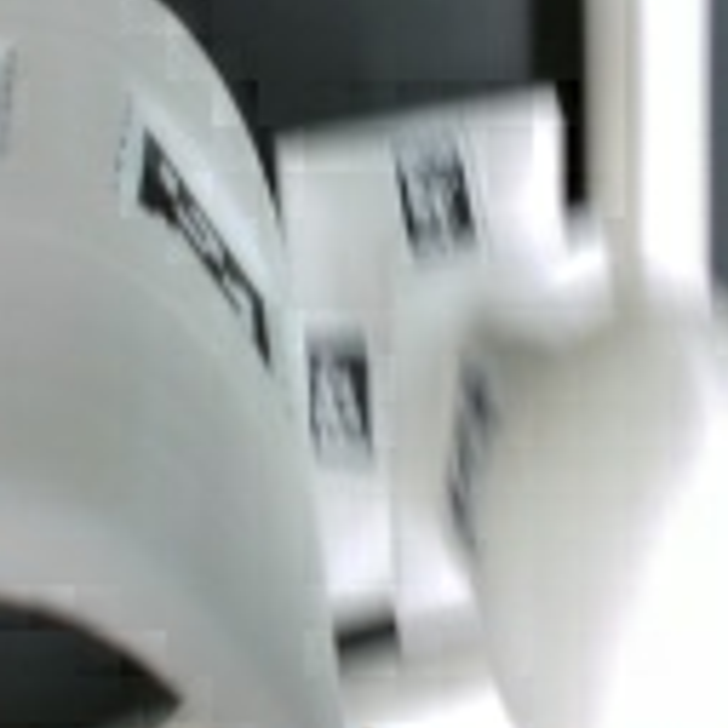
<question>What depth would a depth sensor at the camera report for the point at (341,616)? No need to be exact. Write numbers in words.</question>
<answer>thirty centimetres</answer>
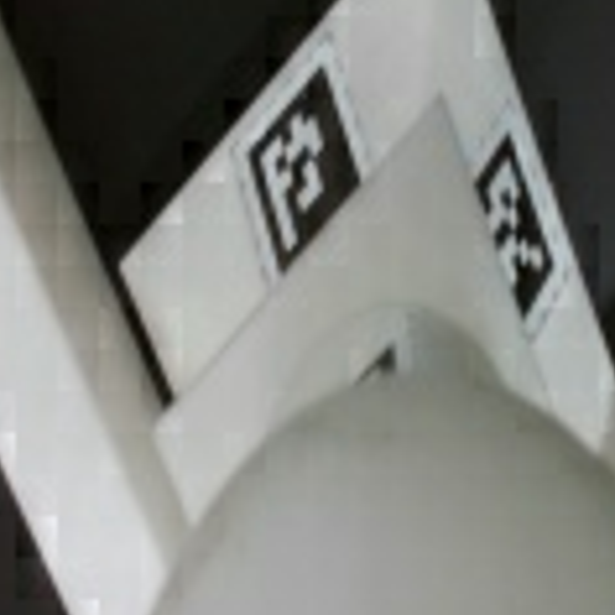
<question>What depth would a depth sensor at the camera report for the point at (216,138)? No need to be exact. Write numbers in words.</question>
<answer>nineteen centimetres</answer>
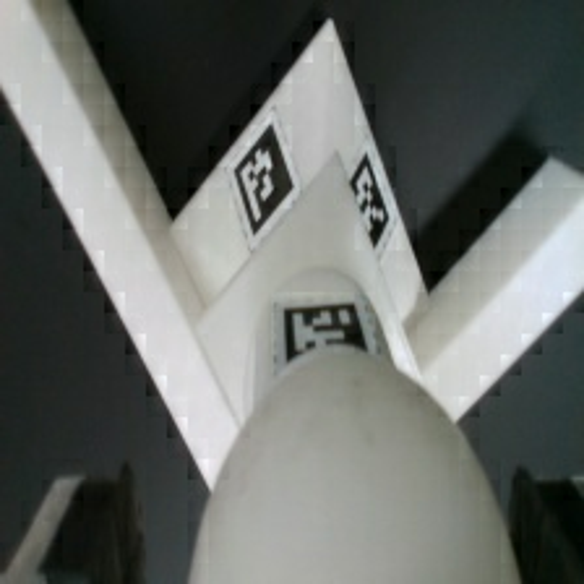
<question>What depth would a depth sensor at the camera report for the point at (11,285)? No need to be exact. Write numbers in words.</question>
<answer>nineteen centimetres</answer>
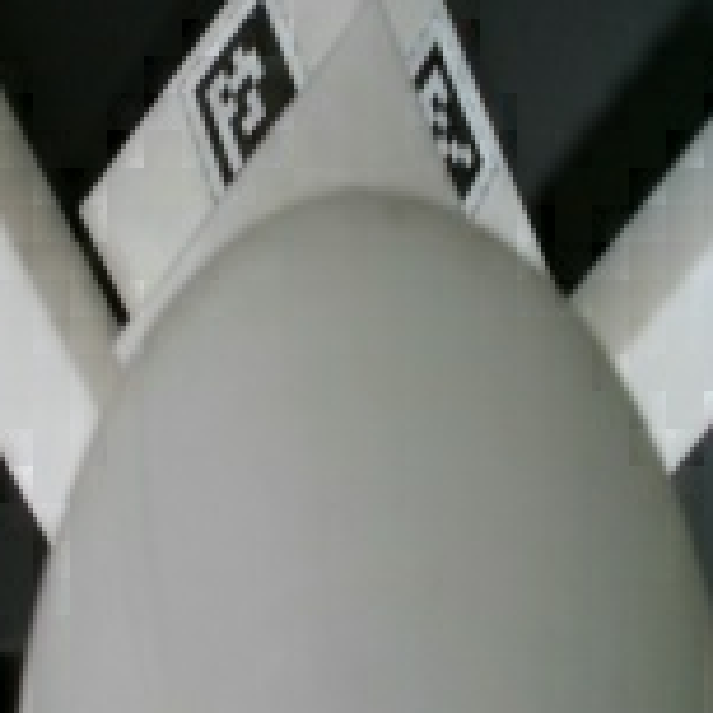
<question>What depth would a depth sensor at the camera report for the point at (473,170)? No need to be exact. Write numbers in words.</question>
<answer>nineteen centimetres</answer>
